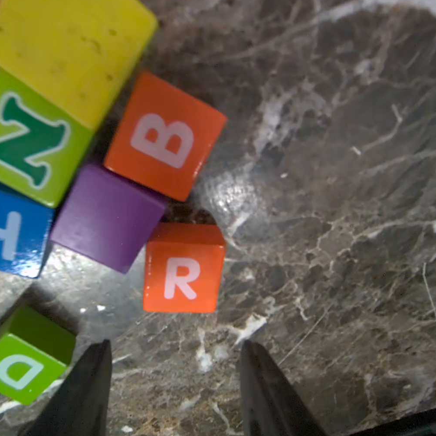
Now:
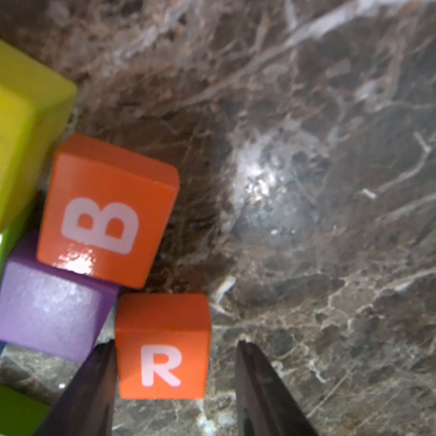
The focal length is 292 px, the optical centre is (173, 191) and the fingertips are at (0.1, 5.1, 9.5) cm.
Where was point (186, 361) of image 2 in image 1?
[203, 275]
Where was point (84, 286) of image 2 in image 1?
[140, 195]
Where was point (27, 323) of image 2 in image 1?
[85, 227]
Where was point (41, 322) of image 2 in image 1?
[97, 226]
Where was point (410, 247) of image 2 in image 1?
[381, 200]
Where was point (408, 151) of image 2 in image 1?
[387, 119]
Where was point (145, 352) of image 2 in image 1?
[171, 265]
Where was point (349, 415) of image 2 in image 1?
[322, 354]
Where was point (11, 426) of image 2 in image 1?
[37, 337]
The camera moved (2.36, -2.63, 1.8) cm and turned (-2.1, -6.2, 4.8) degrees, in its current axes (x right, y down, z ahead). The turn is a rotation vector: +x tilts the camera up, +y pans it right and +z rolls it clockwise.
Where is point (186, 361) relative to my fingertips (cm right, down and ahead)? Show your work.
In image 1: (203, 275)
Lens distortion: small
With the camera's turn undone = (203, 275) rotated by (2.1, 6.2, -4.8) degrees = (242, 261)
Parallax in y = 261 - 361 = -100 px
Pixels from centre = 261 - 191 = 70 px
Depth = (focal length * move down - pixels from centre * move ahead) / parallax = (292 * (-2.63) - 70 * 1.8) / (-100) = (-767.96 - 126) / (-100) = -893.96 / (-100) = 8.9 cm
Right of the camera ≈ 0.4 cm
Down from the camera ≈ 4.9 cm
From the fingertips = (right, down, depth) - fingertips = (0.4, 4.9, 8.9) - (0.1, 5.1, 9.5) = (0.3, -0.2, -0.6) cm
Would the fingertips close on that exact spot? yes
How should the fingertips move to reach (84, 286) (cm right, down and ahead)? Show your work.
In image 1: (140, 195)
Lens distortion: small
With the camera's turn undone = (140, 195) rotated by (2.1, 6.2, -4.8) degrees = (172, 186)
Parallax in y = 186 - 286 = -100 px
Pixels from centre = 186 - 191 = -5 px
Depth = (focal length * move down - pixels from centre * move ahead) / parallax = (292 * (-2.63) - (-5) * 1.8) / (-100) = (-767.96 - (-9)) / (-100) = -758.96 / (-100) = 7.6 cm
Right of the camera ≈ -2.3 cm
Down from the camera ≈ 2.3 cm
From the fingertips = (right, down, depth) - fingertips = (-2.3, 2.3, 7.6) - (0.1, 5.1, 9.5) = (-2.4, -2.8, -1.9) cm
Would the fingertips close on that exact spot? no
